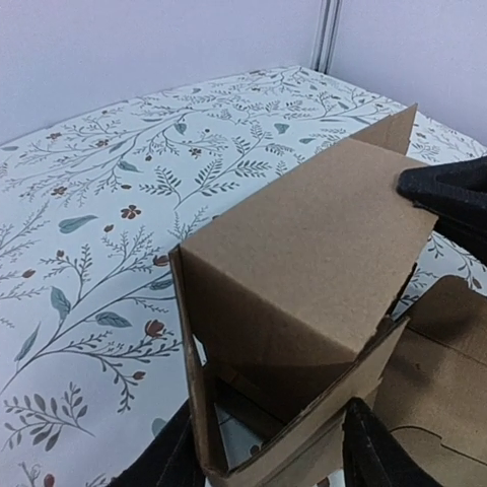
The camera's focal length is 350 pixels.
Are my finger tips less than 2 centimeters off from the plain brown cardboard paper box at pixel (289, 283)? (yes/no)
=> No.
